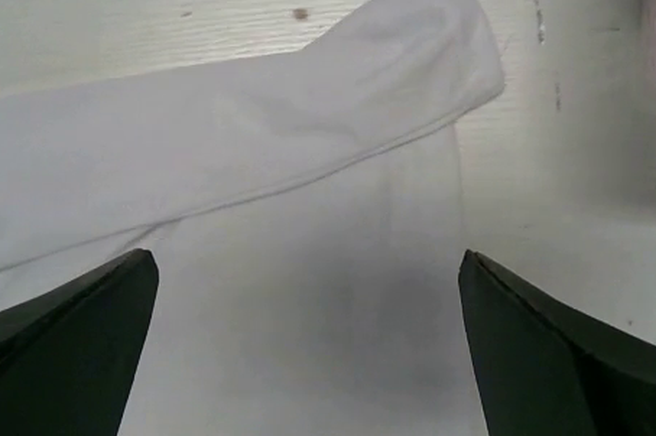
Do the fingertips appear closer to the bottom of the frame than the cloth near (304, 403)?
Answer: no
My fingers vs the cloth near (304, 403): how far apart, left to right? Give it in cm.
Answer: left 0.8 cm
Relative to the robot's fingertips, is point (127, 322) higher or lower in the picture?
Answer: lower
